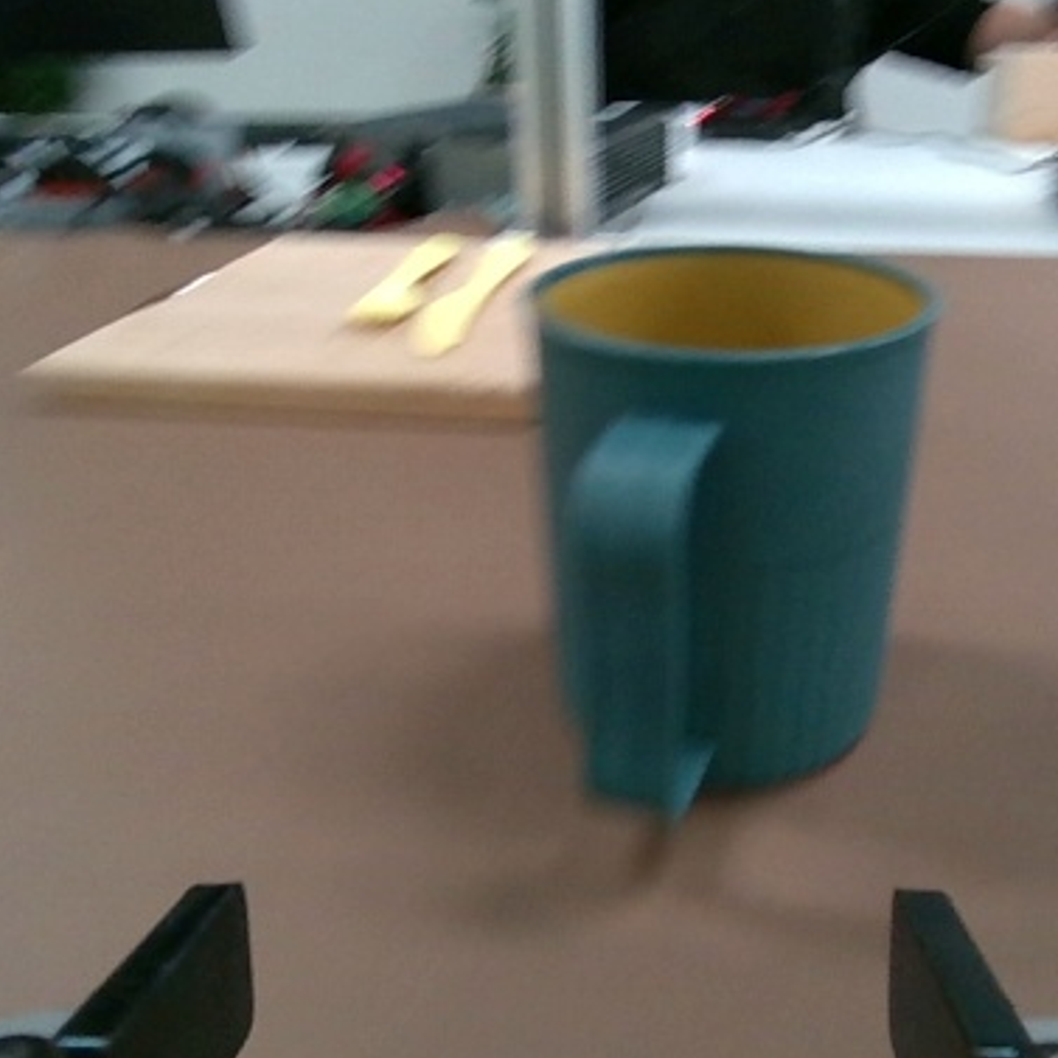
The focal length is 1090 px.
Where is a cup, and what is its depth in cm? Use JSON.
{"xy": [731, 388], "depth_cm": 18.4}
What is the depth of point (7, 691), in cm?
26.4
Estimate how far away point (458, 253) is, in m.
0.584
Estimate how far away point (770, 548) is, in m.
0.201
